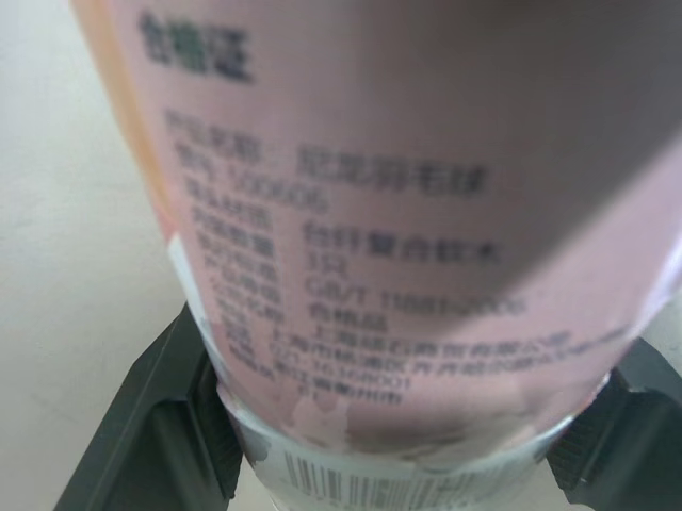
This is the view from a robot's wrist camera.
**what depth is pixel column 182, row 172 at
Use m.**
~0.046 m

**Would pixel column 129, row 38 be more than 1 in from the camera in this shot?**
yes

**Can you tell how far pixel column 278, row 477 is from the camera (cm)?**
~6.4 cm

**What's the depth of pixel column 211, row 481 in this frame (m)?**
~0.066 m

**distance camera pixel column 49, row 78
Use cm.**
~13.0 cm

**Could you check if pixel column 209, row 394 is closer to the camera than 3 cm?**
no

